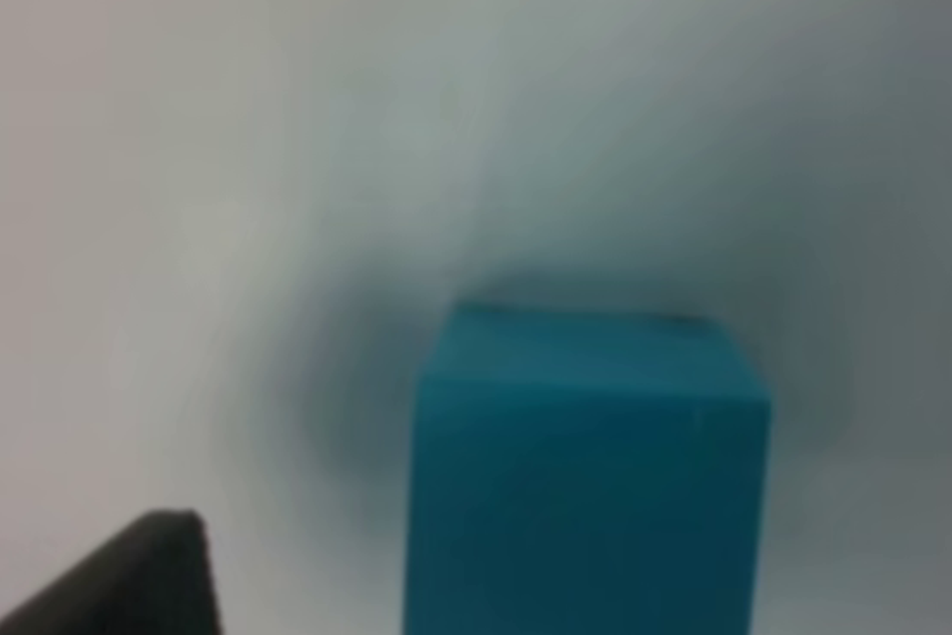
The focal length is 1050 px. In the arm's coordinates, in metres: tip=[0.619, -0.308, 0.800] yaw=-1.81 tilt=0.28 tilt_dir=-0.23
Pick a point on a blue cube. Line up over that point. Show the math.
Blue cube: at (583, 511)
Where the gripper would land: (575, 547)
Offset right in the image ~ 0.001 m
Offset up in the image ~ 0.006 m
Image right, in the arm's axes = (cos(yaw), sin(yaw)) = (cos(-1.81), sin(-1.81)) = (-0.237, -0.972)
Image up, in the arm's axes = (-sin(yaw), cos(yaw)) = (0.972, -0.237)
Move = offset right * image right + offset up * image up = 0.001 * (-0.237, -0.972) + 0.006 * (0.972, -0.237) = (0.006, -0.002) m
New position = tip + move = (0.619, -0.308) + (0.006, -0.002) = (0.625, -0.310) m
Length of the move = sqrt(0.006**2 + (-0.002)**2) = 0.006 m
Lined up already (within 0.02 m)? 0.006 < 0.02, so yes
